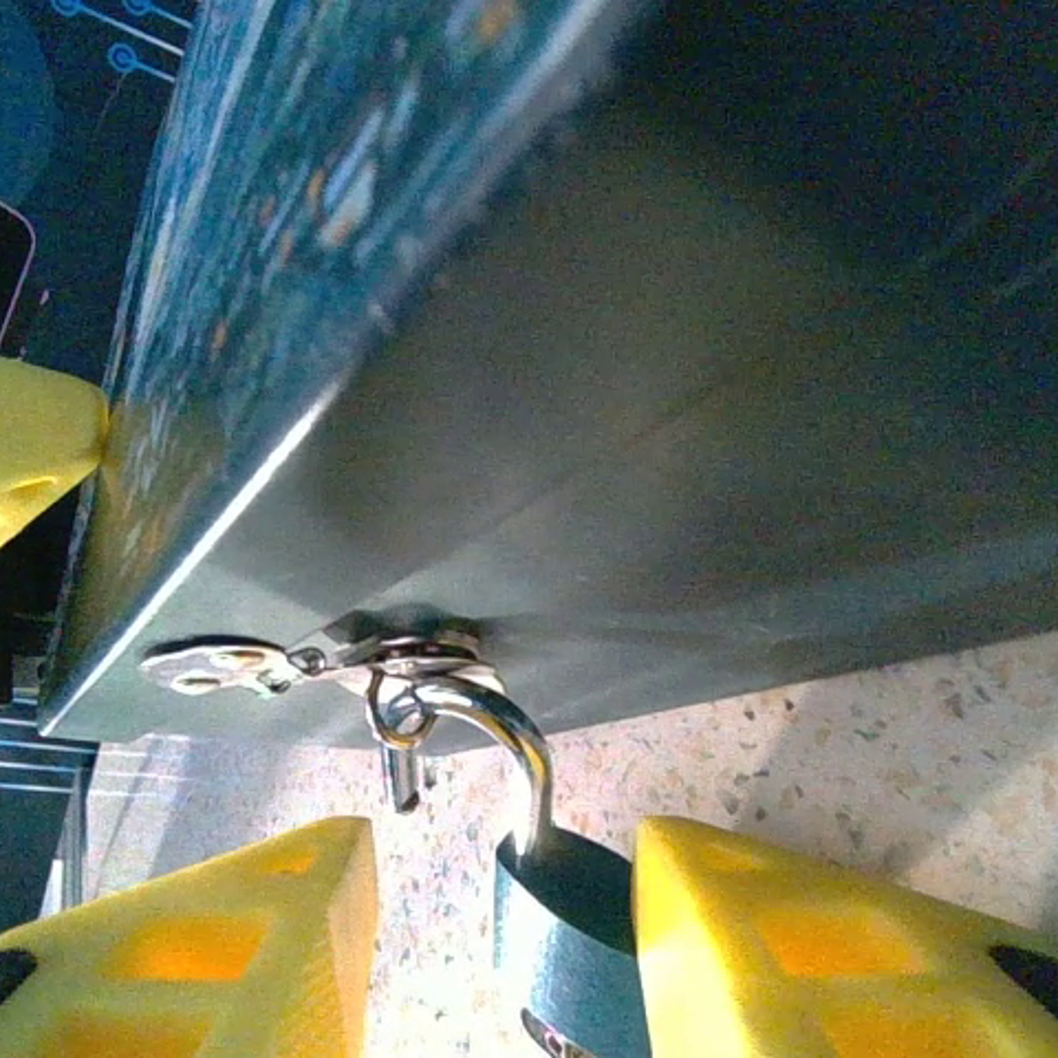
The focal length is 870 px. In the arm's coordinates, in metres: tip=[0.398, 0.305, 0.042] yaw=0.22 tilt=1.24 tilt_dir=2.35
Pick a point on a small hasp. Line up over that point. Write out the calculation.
Small hasp: pixel (225, 664)
Spot straight below the gripper: (580, 863)
Offset right in the image ≈ -0.003 m
Offset up in the image ≈ 0.017 m
Image right, in the arm's axes = (cos(yaw), sin(yaw)) = (cos(0.22), sin(0.22)) = (0.976, 0.218)
Image up, in the arm's axes = (-sin(yaw), cos(yaw)) = (-0.218, 0.976)
Move = offset right × image right + offset up × image up = -0.003 × (0.976, 0.218) + 0.017 × (-0.218, 0.976) = (-0.007, 0.016) m
New position = tip + move = (0.398, 0.305) + (-0.007, 0.016) = (0.391, 0.321) m
Distance to move = √((-0.007)² + 0.016²) = 0.017 m
Lined up to begin with (within 0.02 m)? 0.017 < 0.02, so yes
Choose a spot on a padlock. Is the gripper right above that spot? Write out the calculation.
Padlock: pixel (565, 959)
Spot straight below the gripper: (580, 863)
Offset right in the image ≈ -0.004 m
Offset up in the image ≈ -0.010 m
Image right, in the arm's axes = (cos(yaw), sin(yaw)) = (cos(0.22), sin(0.22)) = (0.976, 0.218)
Image up, in the arm's axes = (-sin(yaw), cos(yaw)) = (-0.218, 0.976)
Move = offset right × image right + offset up × image up = -0.004 × (0.976, 0.218) + (-0.010) × (-0.218, 0.976) = (-0.002, -0.011) m
New position = tip + move = (0.398, 0.305) + (-0.002, -0.011) = (0.396, 0.294) m
Distance to move = √((-0.002)² + (-0.011)²) = 0.011 m
Lined up (within 0.02 m)? 0.011 < 0.02, so yes
